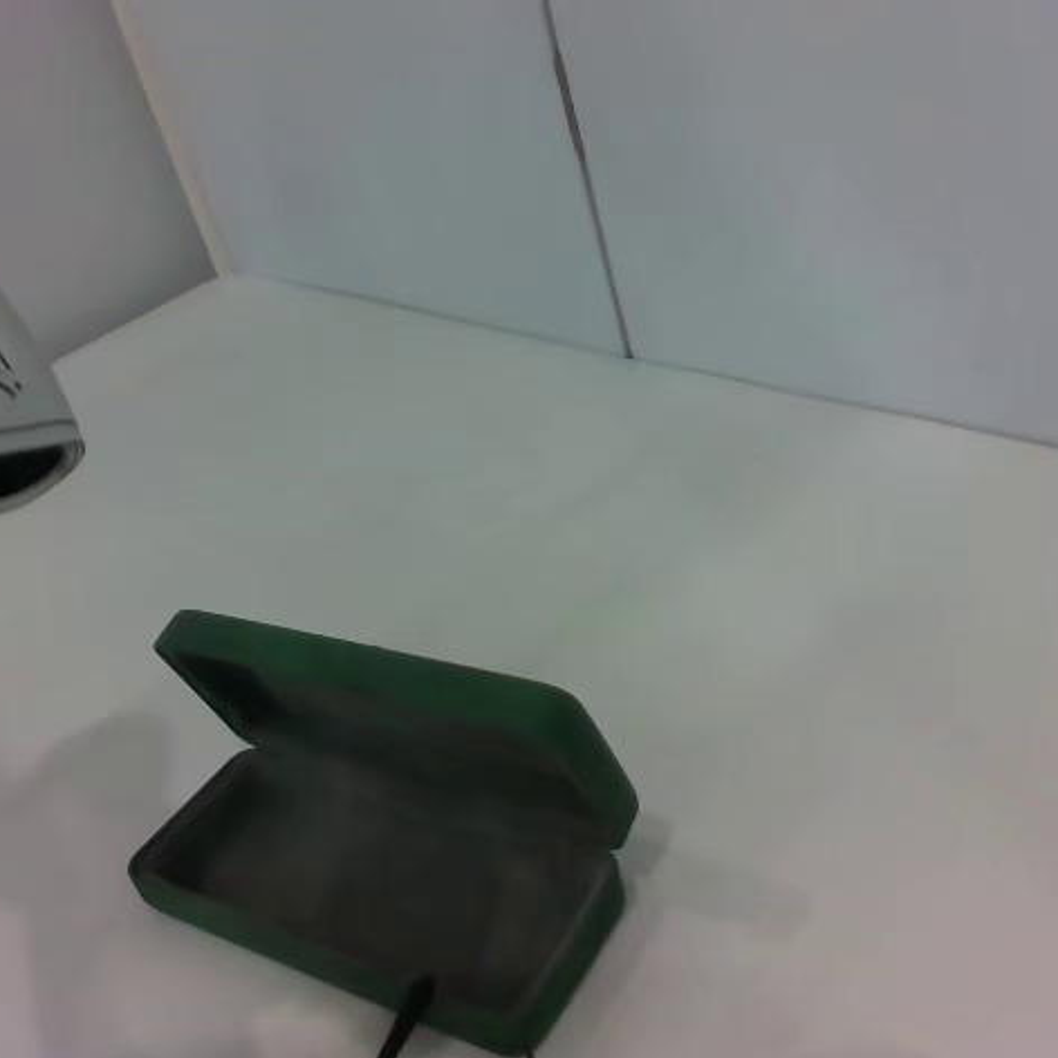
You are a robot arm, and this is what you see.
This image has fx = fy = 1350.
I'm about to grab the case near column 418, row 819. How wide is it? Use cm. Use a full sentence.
To grasp the case near column 418, row 819, the gripper must open about 10.1 centimetres.
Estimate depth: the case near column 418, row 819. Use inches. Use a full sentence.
Seen from the camera, the case near column 418, row 819 lies at a depth of 17.6 inches.
